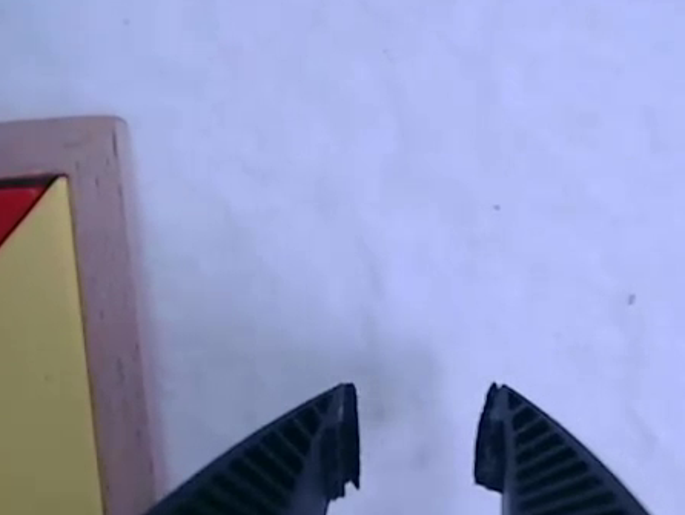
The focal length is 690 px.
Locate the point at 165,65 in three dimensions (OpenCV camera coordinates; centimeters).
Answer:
(-3.3, -3.5, 13.4)

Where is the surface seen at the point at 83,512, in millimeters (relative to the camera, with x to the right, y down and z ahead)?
(-48, 47, 130)

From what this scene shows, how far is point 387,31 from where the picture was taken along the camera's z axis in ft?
0.436

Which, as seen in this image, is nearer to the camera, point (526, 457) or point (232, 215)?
point (526, 457)

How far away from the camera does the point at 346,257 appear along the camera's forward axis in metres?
0.135

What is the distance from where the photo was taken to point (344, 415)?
11.5cm

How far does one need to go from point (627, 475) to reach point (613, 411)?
0.046ft

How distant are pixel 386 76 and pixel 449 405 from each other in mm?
65

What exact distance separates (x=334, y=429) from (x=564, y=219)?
0.062 meters

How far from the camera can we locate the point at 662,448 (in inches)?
5.33

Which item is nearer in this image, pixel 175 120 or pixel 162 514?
pixel 162 514

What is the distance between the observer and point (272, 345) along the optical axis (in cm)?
13.6

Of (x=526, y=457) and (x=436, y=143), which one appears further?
(x=436, y=143)

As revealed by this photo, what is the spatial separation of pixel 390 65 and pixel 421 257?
1.45 inches

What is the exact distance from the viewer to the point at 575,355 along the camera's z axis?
135 mm

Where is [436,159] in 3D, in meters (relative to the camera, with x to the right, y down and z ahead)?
(0.018, -0.019, 0.134)

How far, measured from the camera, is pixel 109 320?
12.9 cm

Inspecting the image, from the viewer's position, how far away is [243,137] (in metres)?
0.135

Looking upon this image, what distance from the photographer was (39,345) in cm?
12.9

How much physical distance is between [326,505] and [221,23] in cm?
8.9
